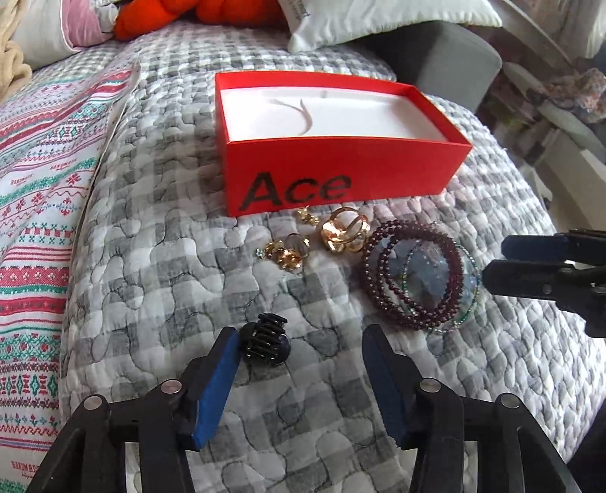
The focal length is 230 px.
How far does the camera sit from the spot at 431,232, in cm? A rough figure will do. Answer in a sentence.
The distance from the camera to the spot at 431,232 is 16 cm.
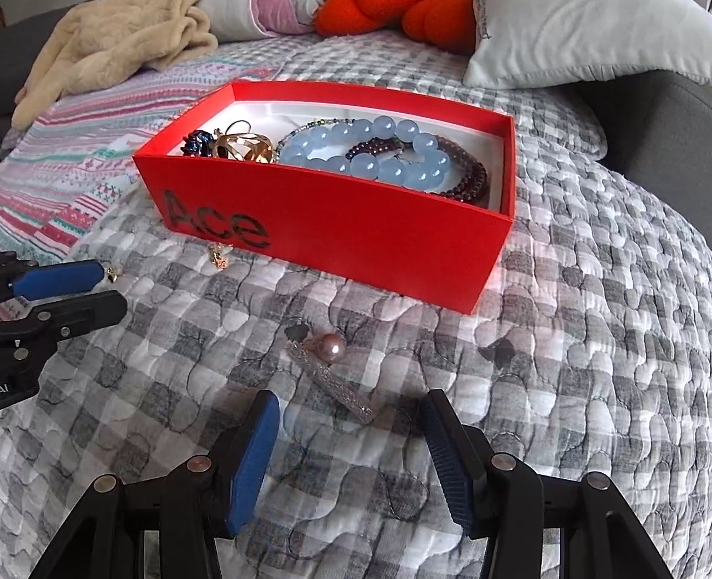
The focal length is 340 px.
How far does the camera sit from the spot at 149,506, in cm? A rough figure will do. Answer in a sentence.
The distance from the camera to the spot at 149,506 is 6 cm.
